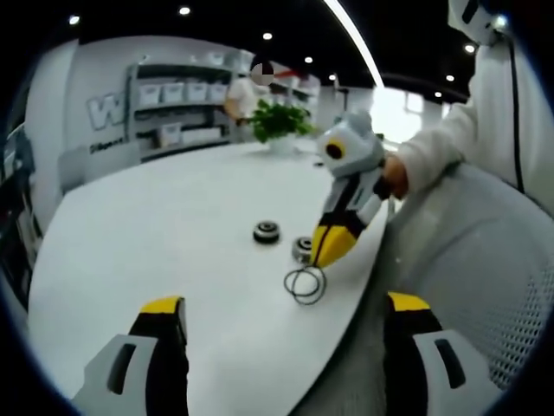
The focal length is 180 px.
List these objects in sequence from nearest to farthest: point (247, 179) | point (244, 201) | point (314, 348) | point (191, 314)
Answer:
1. point (314, 348)
2. point (191, 314)
3. point (244, 201)
4. point (247, 179)

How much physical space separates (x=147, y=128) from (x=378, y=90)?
207.93 inches

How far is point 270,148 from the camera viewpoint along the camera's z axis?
0.971 m

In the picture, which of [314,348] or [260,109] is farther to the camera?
[260,109]

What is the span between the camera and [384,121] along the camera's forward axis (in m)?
3.847

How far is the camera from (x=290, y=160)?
0.860 meters

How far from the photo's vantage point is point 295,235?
30.6cm

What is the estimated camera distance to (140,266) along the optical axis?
20.2cm

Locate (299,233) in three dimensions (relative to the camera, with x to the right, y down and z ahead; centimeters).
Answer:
(3.3, 3.6, 31.2)

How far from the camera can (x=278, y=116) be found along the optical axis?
83.4 centimetres

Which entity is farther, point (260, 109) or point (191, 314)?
point (260, 109)

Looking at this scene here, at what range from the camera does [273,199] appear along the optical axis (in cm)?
43.1

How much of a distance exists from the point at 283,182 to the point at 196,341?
47.8 centimetres

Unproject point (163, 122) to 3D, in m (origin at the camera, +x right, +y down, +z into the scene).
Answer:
(-1.700, -1.299, 2.025)

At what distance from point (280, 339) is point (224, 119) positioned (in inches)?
124.90

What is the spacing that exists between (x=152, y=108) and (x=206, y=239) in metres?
2.201

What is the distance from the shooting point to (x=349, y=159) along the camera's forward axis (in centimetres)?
20.3

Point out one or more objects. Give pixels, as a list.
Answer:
- grey mesh chair (486, 261)
- thin black rubber ring (305, 284)
